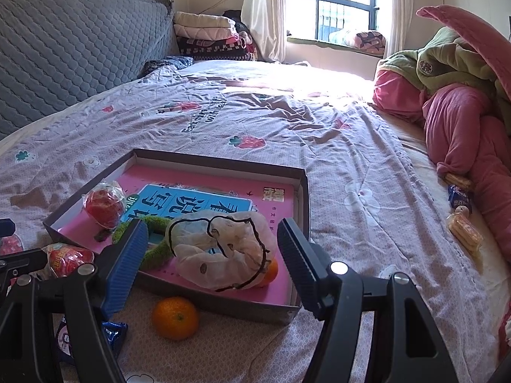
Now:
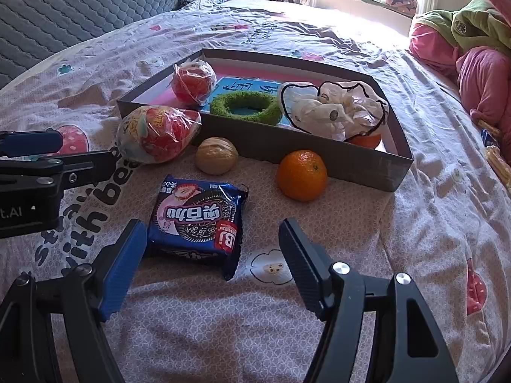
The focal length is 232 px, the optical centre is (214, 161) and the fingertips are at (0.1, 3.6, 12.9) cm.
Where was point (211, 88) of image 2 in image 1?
[121, 210]
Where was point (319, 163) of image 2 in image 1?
[186, 313]
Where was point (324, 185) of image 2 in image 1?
[197, 327]
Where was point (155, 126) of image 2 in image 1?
[55, 269]
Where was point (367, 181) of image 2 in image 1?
[254, 318]
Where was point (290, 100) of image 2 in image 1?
[176, 239]
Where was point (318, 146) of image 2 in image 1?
[192, 294]
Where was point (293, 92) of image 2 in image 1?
[181, 229]
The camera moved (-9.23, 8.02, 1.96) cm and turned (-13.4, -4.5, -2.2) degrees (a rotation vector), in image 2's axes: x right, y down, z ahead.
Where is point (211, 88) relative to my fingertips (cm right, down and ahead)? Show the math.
Same point in image 1: (121, 210)
Lens distortion: too large to triangulate
Estimated depth ≈ 25.3 cm
Right of the camera ≈ -0.3 cm
Down from the camera ≈ -8.3 cm
Offset = (right, down, depth) - fingertips = (-0.3, -8.3, 25.3) - (0.1, 3.6, 12.9) = (-0.4, -11.9, 12.4) cm
Between the fingers? no
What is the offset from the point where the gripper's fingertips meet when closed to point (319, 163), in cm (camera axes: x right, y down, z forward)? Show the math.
Same point in image 1: (186, 313)
Lens distortion: too large to triangulate
Estimated depth ≈ 16.2 cm
Right of the camera ≈ 7.9 cm
Down from the camera ≈ 0.1 cm
Offset = (right, down, depth) - fingertips = (7.9, 0.1, 16.2) - (0.1, 3.6, 12.9) = (7.8, -3.5, 3.3) cm
Between the fingers? no
